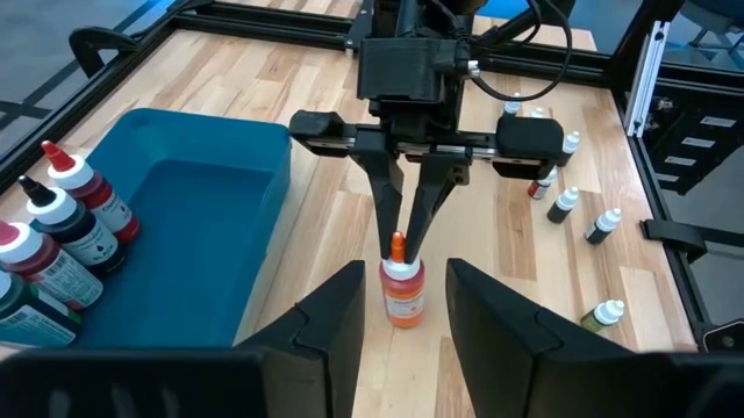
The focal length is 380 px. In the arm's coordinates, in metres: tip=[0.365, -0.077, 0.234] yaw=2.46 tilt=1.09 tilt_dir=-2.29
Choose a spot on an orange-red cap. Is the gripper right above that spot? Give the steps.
Orange-red cap: at (399, 239)
Spot straight below the gripper: below the image
Offset right in the image ~ 0.015 m
Offset up in the image ~ 0.105 m
Image right, in the arm's axes = (cos(yaw), sin(yaw)) = (cos(2.46), sin(2.46)) = (-0.777, 0.630)
Image up, in the arm's axes = (-sin(yaw), cos(yaw)) = (-0.630, -0.777)
Move = offset right * image right + offset up * image up = 0.015 * (-0.777, 0.630) + 0.105 * (-0.630, -0.777) = (-0.078, -0.072) m
New position = tip + move = (0.365, -0.077) + (-0.078, -0.072) = (0.287, -0.149) m
Distance to move = sqrt((-0.078)**2 + (-0.072)**2) = 0.106 m
Lined up (within 0.02 m)? 0.106 >= 0.02, so no
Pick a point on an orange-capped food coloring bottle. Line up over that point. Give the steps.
Orange-capped food coloring bottle: at (401, 274)
Spot straight below the gripper: below the image
Offset right in the image ~ 0.019 m
Offset up in the image ~ 0.090 m
Image right, in the arm's axes = (cos(yaw), sin(yaw)) = (cos(2.46), sin(2.46)) = (-0.777, 0.630)
Image up, in the arm's axes = (-sin(yaw), cos(yaw)) = (-0.630, -0.777)
Move = offset right * image right + offset up * image up = 0.019 * (-0.777, 0.630) + 0.090 * (-0.630, -0.777) = (-0.071, -0.058) m
New position = tip + move = (0.365, -0.077) + (-0.071, -0.058) = (0.294, -0.135) m
Distance to move = sqrt((-0.071)**2 + (-0.058)**2) = 0.092 m
Lined up to begin with (within 0.02 m)? 0.092 >= 0.02, so no
